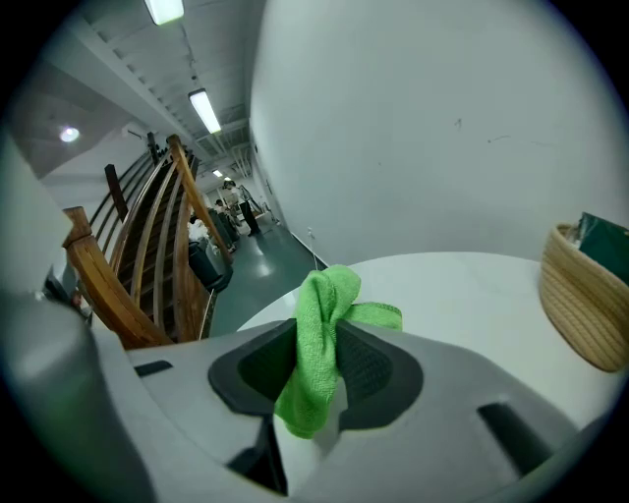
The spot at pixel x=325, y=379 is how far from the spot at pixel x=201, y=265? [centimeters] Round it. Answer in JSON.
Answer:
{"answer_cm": 201}
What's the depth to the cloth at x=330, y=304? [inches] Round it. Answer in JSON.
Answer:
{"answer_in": 4}
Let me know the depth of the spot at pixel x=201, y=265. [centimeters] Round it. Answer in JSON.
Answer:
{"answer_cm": 153}
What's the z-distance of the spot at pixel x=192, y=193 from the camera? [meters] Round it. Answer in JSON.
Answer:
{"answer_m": 1.81}
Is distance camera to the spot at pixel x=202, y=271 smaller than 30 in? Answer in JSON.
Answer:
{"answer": false}
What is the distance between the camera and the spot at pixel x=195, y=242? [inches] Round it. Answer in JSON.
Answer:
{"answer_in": 60}
